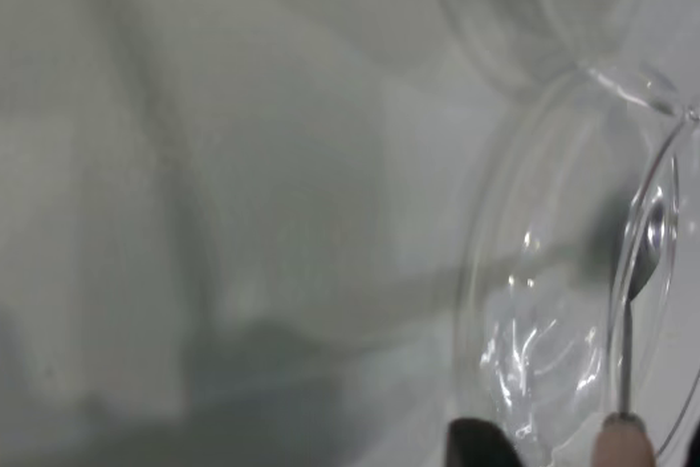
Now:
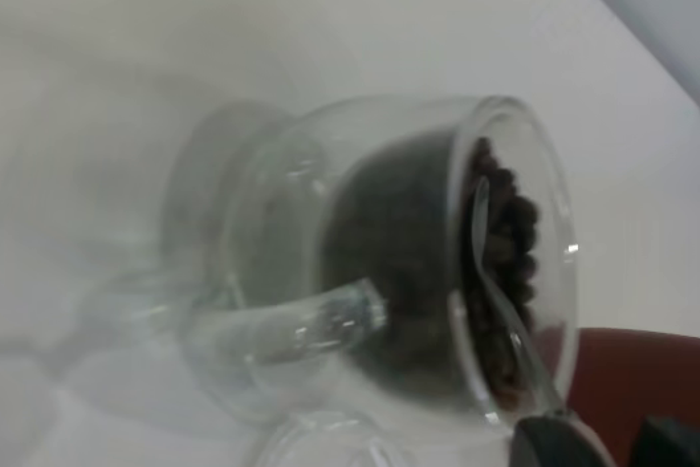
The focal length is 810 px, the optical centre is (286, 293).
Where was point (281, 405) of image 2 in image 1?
[526, 68]
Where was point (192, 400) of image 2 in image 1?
[407, 26]
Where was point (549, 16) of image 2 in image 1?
out of view
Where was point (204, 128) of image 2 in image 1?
out of view
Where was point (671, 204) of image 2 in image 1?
out of view
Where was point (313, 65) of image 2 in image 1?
out of view
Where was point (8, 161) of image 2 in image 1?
out of view
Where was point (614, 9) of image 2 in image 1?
out of view
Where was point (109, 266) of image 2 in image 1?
out of view
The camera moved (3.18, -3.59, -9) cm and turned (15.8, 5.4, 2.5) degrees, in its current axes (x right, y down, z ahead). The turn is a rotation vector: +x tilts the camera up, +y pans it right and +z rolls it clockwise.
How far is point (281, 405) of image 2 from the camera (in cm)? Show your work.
Same point in image 1: (526, 68)
Lens distortion: small
Without the rotation = (526, 68) rotated by (-15.8, -5.4, -2.5) degrees = (433, 291)
Parallax in x = 433 - 281 = 152 px
Pixels from centre = 433 - 286 = 147 px
Depth = (focal length · move right - pixels from centre · move ahead) / parallax = (810 · 3.18 - 147 · (-9)) / 152 = (2575.8 - (-1323)) / 152 = 3898.8 / 152 = 25.7 cm
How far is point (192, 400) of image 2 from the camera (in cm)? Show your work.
Same point in image 1: (407, 26)
Lens distortion: small
Without the rotation = (407, 26) rotated by (-15.8, -5.4, -2.5) degrees = (319, 257)
Parallax in y = 257 - 400 = -143 px
Pixels from centre = 257 - 293 = -36 px
Depth = (focal length · move down - pixels from centre · move ahead) / parallax = (810 · (-3.59) - (-36) · (-9)) / (-143) = (-2907.9 - 324) / (-143) = -3231.9 / (-143) = 22.6 cm
